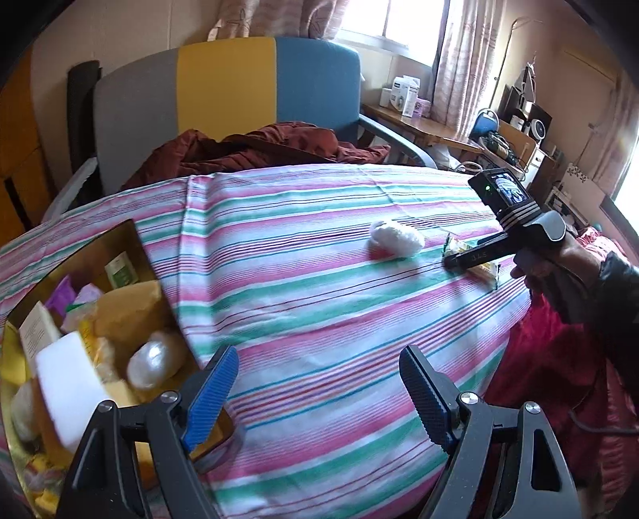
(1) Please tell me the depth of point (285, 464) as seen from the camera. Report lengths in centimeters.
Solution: 14.9
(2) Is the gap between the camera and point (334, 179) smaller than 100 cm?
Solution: yes
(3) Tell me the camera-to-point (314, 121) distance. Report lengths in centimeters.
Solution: 85.7
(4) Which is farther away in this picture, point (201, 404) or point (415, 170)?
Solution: point (415, 170)
